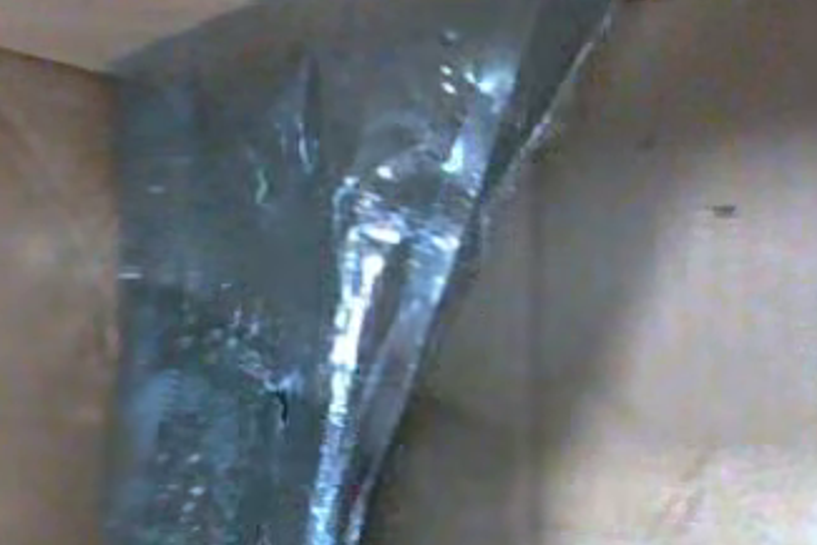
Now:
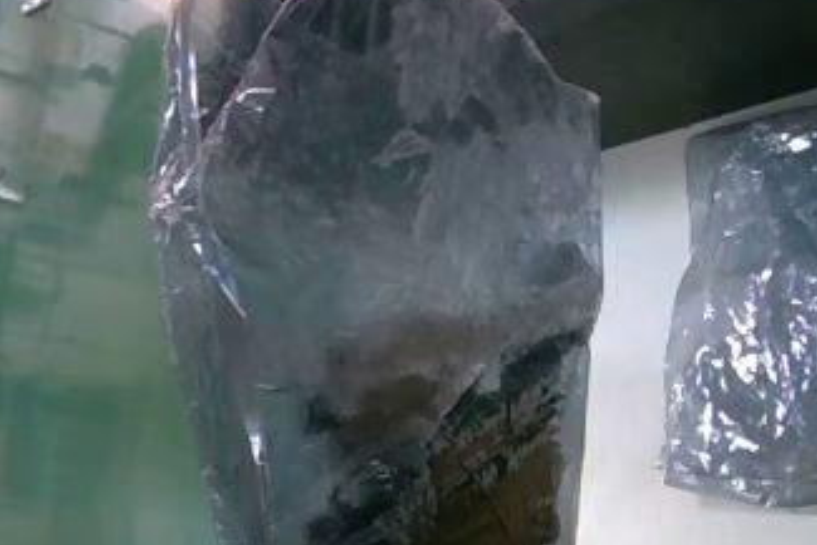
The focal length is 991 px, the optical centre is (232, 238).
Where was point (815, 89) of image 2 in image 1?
out of view
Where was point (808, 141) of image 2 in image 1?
out of view
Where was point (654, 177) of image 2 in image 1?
out of view
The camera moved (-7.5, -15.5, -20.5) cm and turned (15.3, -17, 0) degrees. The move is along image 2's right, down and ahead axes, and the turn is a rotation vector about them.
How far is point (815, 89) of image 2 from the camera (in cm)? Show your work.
In image 1: out of view, so can't triangulate
Depth by eye ≈ 43.1 cm
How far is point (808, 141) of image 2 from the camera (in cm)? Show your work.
In image 1: out of view, so can't triangulate
Depth by eye ≈ 41.8 cm
